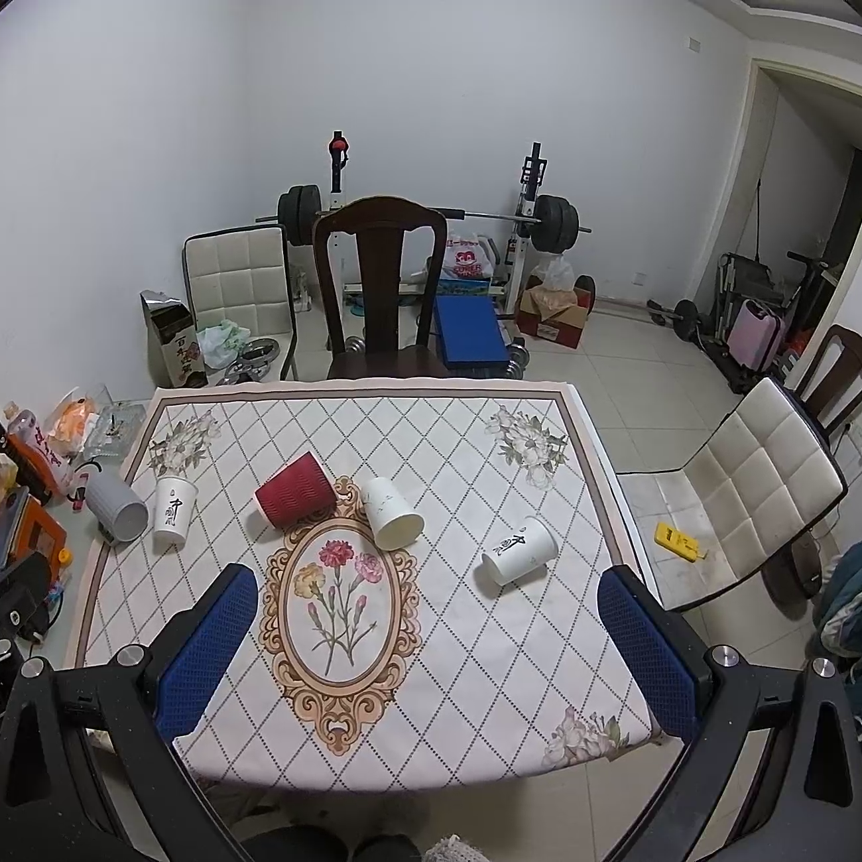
the white paper cup at (x=395, y=522) maximum length	4 inches
the plain white cup at (x=174, y=495) distance from the floral medallion at (x=339, y=626)	13 inches
depth to the red ribbed paper cup at (x=299, y=489)	22 inches
